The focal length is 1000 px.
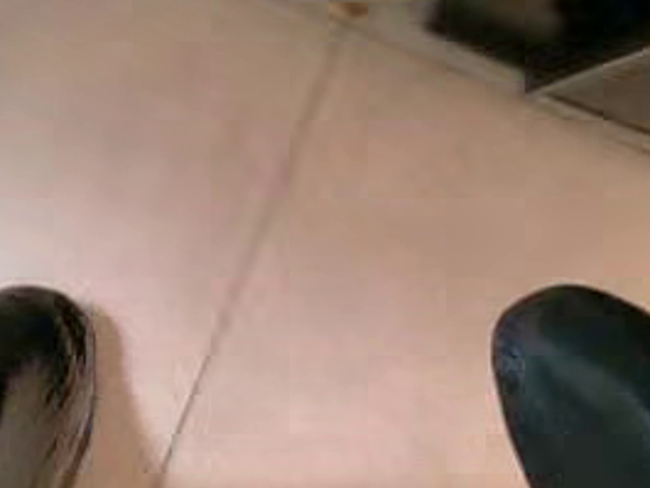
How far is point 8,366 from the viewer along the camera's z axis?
76 mm

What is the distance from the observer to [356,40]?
66.7 cm

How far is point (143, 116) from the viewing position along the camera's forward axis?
2.123 ft

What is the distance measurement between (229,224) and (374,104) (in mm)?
127

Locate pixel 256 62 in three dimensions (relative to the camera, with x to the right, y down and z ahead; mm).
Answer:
(-47, -121, 657)

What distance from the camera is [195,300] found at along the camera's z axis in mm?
657

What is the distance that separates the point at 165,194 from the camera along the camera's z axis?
65.3 cm

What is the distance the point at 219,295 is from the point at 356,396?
0.378ft

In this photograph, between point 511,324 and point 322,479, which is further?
point 322,479

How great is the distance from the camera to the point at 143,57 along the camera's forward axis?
0.65 meters

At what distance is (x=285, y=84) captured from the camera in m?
0.66

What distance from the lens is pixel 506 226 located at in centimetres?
69.0

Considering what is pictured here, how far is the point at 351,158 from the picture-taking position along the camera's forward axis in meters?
0.67

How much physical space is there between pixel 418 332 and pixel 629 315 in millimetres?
598

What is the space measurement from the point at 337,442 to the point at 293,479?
39mm

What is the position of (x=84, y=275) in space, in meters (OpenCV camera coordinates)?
(-0.162, 0.022, 0.645)

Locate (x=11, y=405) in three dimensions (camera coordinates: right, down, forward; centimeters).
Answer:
(-2.4, 1.3, 7.4)

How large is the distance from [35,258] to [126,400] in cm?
11.3

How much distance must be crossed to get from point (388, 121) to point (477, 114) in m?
0.06

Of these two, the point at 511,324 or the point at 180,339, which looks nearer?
the point at 511,324
